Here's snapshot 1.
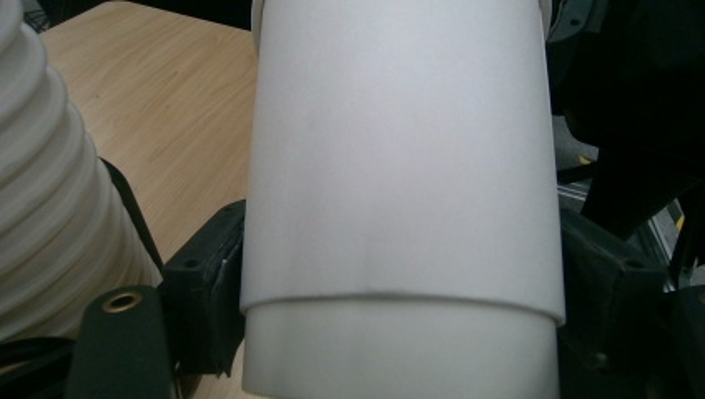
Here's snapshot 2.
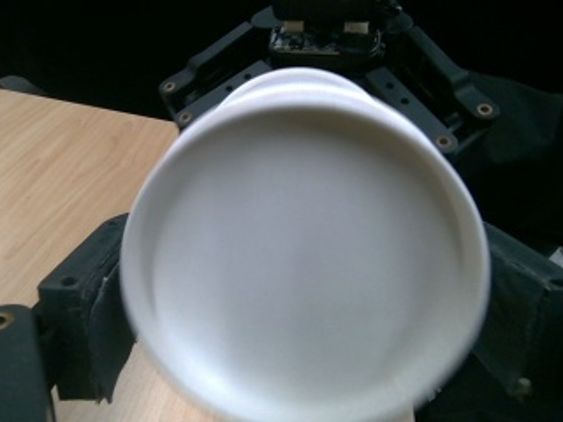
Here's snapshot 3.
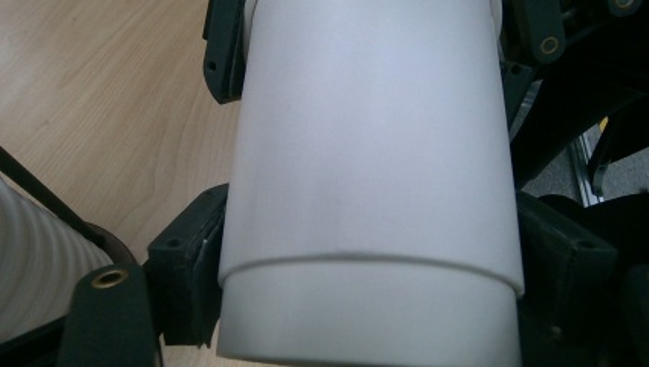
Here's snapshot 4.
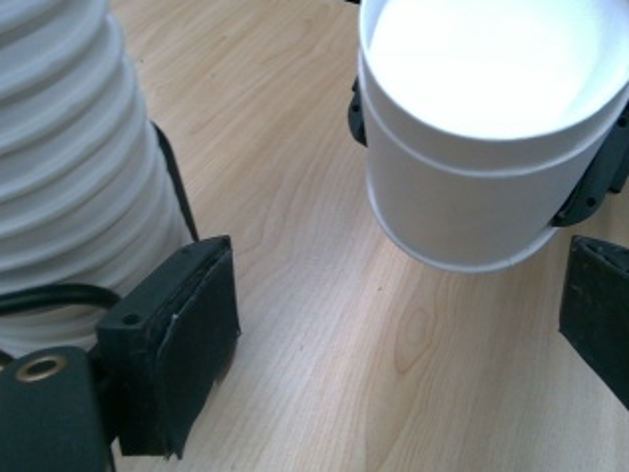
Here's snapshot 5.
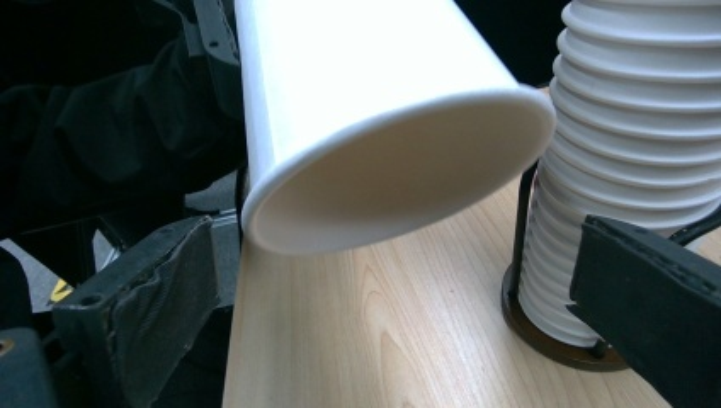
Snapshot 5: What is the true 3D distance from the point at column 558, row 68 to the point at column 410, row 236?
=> 22.4 cm
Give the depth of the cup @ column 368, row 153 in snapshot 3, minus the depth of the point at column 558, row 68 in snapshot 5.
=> -11.6 cm
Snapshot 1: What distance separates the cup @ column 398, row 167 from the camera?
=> 6.1 cm
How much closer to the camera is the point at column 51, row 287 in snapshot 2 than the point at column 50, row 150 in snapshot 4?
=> 4.8 cm
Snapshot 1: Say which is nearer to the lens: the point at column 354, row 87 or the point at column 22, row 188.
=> the point at column 354, row 87
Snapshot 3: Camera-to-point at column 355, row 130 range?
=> 6.1 cm
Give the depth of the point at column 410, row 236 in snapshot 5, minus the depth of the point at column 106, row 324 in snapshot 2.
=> 30.1 cm
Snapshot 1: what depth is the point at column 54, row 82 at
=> 10.0 cm
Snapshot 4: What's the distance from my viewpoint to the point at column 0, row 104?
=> 9.8 cm
